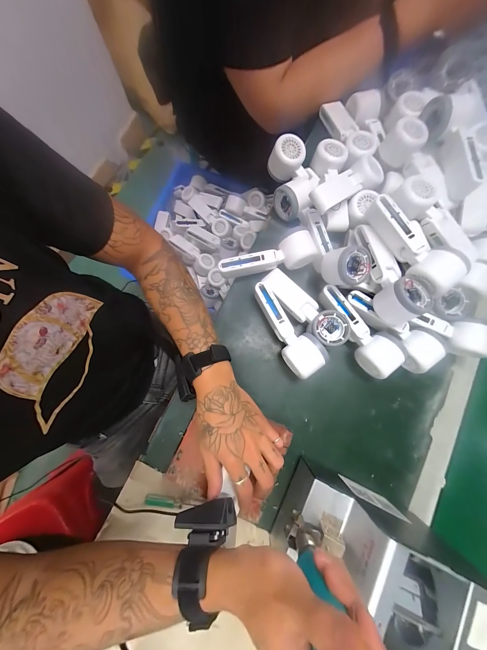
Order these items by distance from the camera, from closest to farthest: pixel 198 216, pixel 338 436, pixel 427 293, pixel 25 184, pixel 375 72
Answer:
1. pixel 25 184
2. pixel 427 293
3. pixel 338 436
4. pixel 375 72
5. pixel 198 216

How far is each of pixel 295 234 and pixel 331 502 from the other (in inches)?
14.97

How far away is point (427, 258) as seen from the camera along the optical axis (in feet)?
1.078

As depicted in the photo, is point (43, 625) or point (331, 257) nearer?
point (43, 625)

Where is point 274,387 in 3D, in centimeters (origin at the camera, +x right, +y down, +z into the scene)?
(5.2, 10.5, 39.1)

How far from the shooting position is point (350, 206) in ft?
1.273

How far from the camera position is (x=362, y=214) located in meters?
0.387

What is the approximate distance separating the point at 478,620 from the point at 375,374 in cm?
24.4

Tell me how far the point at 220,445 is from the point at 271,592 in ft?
0.418

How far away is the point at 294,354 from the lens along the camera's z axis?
36.2 cm

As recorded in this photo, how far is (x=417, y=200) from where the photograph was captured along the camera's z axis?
0.342 m

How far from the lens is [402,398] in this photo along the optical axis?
0.381m

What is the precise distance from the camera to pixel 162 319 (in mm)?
343

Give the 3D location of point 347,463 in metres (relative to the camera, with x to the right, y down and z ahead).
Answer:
(0.162, 0.217, 0.364)

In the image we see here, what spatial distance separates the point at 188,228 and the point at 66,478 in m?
0.819

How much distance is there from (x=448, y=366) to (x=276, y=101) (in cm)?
59.4

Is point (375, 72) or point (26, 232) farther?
point (375, 72)

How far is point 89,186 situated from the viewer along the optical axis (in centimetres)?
26.8

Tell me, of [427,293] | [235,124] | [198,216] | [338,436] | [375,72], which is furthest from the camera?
[198,216]

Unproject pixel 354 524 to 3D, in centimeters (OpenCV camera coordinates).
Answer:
(13.3, 23.9, 27.9)

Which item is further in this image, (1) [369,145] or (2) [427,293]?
(1) [369,145]

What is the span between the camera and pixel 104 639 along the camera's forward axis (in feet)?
0.715

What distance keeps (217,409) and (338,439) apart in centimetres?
21.2
